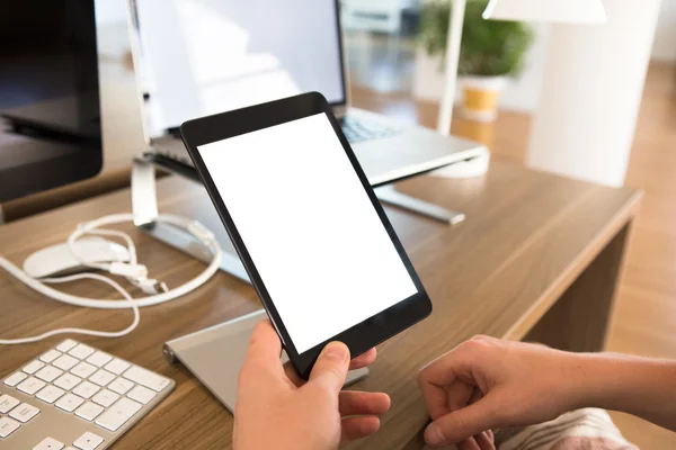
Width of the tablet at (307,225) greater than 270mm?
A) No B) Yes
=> A
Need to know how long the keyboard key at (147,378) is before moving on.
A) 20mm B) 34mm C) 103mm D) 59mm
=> B
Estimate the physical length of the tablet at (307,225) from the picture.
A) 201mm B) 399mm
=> A
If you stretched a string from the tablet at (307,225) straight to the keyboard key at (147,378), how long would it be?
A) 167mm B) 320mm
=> A
